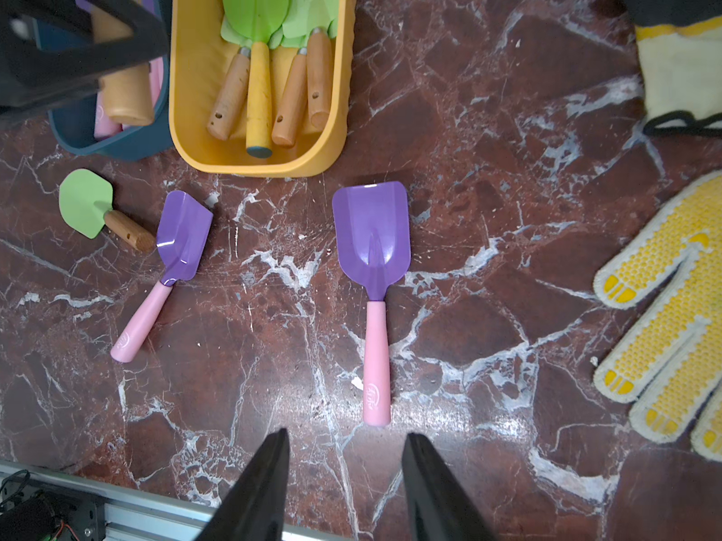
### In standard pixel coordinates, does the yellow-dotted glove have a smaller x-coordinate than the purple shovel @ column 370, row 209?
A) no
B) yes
A)

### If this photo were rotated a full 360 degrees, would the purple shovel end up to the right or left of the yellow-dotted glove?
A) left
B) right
A)

